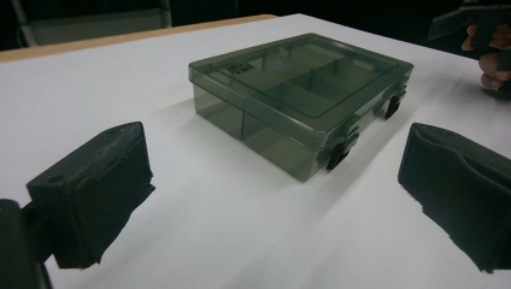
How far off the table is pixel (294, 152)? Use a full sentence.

Measured up from the table, pixel (294, 152) is at 0.021 metres.

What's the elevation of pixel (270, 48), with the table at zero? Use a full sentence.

Pixel (270, 48) is 0.041 metres above the table.

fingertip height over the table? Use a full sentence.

The fingertips are 0.071 metres off the table.

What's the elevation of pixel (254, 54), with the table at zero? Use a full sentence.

Pixel (254, 54) is 0.040 metres above the table.

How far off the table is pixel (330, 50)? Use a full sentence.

Measured up from the table, pixel (330, 50) is at 0.037 metres.

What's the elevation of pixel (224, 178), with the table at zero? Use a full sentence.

Relative to the table, the height of pixel (224, 178) is 0.000 metres.

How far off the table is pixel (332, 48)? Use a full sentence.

Measured up from the table, pixel (332, 48) is at 0.040 metres.

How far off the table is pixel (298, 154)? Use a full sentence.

Measured up from the table, pixel (298, 154) is at 0.022 metres.

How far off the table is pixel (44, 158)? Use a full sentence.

Relative to the table, the height of pixel (44, 158) is 0.000 metres.

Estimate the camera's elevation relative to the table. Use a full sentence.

The camera is 0.132 metres above the table.

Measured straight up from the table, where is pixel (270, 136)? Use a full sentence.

Relative to the table, the height of pixel (270, 136) is 0.023 metres.

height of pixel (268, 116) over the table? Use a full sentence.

Measured up from the table, pixel (268, 116) is at 0.039 metres.

